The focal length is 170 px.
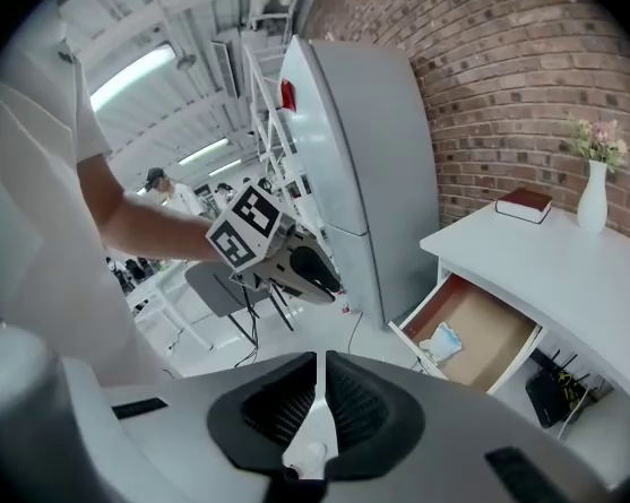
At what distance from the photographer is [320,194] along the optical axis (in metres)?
1.00

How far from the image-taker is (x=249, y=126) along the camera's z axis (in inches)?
143.86

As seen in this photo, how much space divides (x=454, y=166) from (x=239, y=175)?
4962 mm

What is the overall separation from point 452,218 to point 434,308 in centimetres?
70.2

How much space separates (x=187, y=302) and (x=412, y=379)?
3.31 m

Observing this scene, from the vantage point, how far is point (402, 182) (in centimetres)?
74.9

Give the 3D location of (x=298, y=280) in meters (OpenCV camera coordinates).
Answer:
(-0.024, 0.041, 0.236)

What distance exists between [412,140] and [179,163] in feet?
17.04

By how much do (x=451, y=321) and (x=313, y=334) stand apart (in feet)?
3.24

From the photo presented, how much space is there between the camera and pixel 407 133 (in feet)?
2.22

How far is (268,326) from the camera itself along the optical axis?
4.702 ft

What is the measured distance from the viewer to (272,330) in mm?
1371

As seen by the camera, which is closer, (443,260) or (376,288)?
(443,260)

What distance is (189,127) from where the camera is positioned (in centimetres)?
249.6

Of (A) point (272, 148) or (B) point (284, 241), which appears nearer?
(B) point (284, 241)

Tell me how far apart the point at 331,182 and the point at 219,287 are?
846 mm

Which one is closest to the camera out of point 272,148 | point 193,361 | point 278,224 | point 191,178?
point 278,224

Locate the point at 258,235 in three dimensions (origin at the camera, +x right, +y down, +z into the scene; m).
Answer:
(-0.065, -0.019, 0.191)

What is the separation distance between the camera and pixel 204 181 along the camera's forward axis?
13.549 feet

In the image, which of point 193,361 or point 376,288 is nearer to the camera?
point 376,288

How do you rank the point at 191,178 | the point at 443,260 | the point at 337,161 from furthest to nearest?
1. the point at 191,178
2. the point at 337,161
3. the point at 443,260

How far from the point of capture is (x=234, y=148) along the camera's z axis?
408.6 centimetres

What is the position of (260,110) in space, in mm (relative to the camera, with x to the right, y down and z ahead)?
(-580, -1522, 1522)
